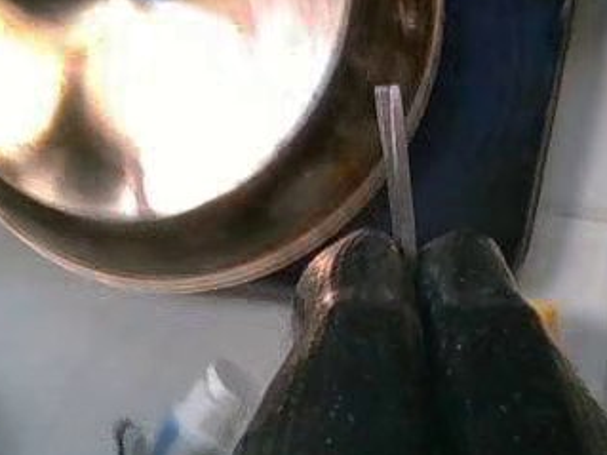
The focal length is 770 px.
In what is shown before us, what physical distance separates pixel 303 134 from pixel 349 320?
0.868ft

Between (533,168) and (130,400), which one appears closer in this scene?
(533,168)

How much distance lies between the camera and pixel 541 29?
0.383 meters

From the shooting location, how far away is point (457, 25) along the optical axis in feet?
1.220

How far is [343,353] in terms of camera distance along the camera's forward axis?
0.068m

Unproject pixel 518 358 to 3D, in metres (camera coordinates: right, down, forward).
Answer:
(0.019, 0.011, 0.066)

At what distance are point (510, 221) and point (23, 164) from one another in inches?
9.54

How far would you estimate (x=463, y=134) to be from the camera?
379 mm

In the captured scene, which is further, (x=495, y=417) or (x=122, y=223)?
(x=122, y=223)

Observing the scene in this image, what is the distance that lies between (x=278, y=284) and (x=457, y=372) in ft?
1.134

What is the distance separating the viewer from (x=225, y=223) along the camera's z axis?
365mm

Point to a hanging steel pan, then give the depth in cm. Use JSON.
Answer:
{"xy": [168, 69], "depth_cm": 34.4}

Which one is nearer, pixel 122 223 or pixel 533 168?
pixel 122 223

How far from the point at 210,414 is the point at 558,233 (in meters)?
0.227

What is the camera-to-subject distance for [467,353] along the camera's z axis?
6.8cm

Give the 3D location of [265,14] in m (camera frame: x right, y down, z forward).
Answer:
(-0.016, -0.093, 0.332)

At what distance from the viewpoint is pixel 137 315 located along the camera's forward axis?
433mm

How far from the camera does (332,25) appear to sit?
0.324 metres

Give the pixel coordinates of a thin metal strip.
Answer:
[391,164]
